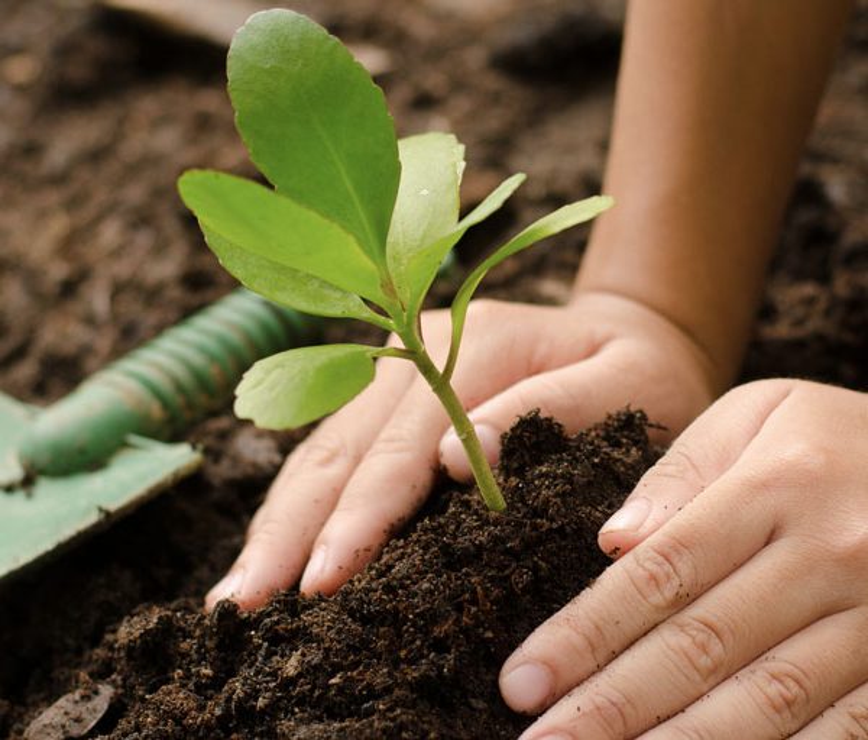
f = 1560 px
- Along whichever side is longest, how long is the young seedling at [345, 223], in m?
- 0.119 m
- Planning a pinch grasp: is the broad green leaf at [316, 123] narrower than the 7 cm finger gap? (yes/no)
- yes
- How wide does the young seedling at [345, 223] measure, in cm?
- 8.4 cm
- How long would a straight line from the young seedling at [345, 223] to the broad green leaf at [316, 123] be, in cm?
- 2.4 cm
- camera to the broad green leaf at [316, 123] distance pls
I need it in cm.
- 33.6 cm
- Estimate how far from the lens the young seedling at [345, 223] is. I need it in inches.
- 13.6 in
